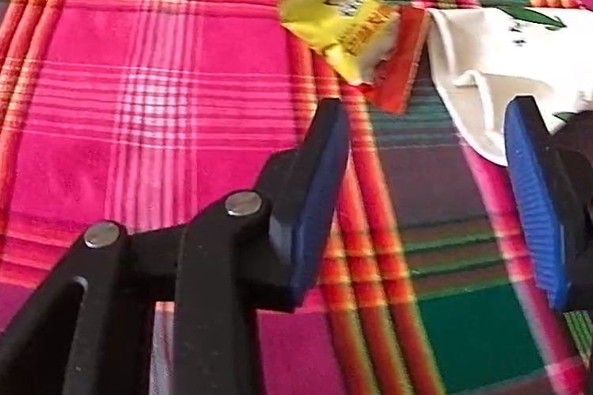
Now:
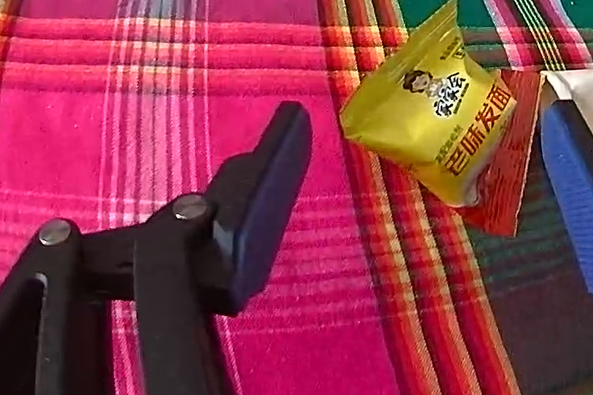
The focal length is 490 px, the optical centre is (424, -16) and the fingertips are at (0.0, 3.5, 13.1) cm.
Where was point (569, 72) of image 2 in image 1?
[451, 10]
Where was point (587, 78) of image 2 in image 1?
[462, 12]
